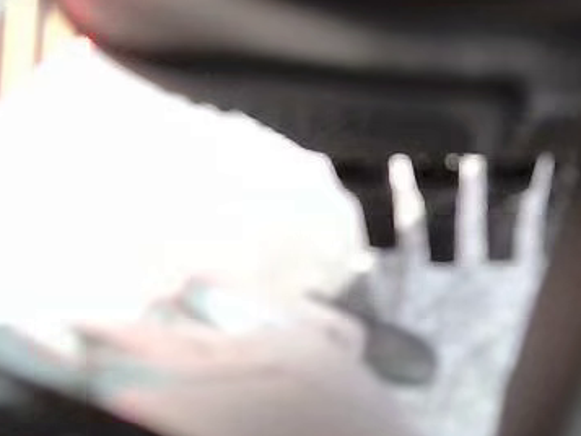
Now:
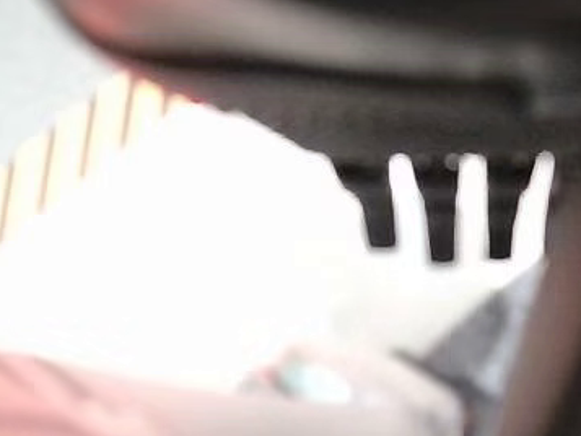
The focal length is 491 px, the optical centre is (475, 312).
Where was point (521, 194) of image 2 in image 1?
on the gripper
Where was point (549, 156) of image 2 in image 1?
on the gripper
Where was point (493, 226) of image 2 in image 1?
on the gripper
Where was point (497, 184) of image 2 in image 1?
on the gripper
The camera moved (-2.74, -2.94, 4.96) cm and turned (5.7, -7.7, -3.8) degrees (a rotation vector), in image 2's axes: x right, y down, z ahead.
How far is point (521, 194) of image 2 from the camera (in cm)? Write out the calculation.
In image 1: it moves with the camera, so can't triangulate
Depth by eye ≈ 17.9 cm
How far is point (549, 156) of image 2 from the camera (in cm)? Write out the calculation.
In image 1: it moves with the camera, so can't triangulate
Depth by eye ≈ 6.5 cm
